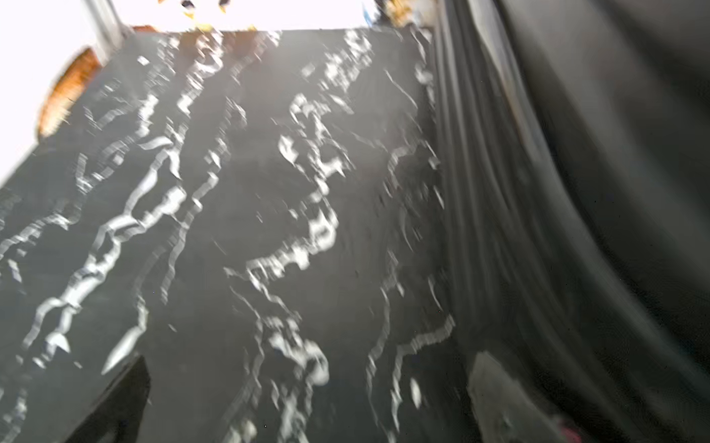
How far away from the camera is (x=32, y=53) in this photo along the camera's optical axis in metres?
0.288

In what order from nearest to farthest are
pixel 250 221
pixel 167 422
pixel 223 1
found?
pixel 167 422 < pixel 250 221 < pixel 223 1

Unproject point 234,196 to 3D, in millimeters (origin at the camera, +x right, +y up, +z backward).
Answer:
(-84, 17, -224)

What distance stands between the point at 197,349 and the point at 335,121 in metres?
0.183

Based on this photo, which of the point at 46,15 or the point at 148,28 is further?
the point at 148,28

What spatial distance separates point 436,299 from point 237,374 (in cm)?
10.6

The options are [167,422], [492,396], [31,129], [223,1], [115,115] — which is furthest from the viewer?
[223,1]

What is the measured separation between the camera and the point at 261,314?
0.593ft

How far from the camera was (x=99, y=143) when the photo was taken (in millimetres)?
249

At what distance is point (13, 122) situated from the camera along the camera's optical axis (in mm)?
276

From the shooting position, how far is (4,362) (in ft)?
0.518

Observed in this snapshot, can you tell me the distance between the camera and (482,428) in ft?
0.339

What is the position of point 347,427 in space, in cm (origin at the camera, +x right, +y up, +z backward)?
(-0.4, -8.2, -15.6)

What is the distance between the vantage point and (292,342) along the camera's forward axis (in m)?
0.174

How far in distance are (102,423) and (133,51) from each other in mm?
384

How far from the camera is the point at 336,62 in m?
0.323

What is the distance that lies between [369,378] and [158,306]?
0.116 m

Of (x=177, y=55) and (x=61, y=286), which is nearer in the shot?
(x=61, y=286)

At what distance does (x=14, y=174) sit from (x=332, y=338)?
265 millimetres

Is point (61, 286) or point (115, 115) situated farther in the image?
point (115, 115)

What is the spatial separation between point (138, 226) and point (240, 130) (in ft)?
0.338

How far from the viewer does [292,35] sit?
0.354 m

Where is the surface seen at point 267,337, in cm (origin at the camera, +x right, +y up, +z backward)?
(-4.5, -5.4, -17.4)
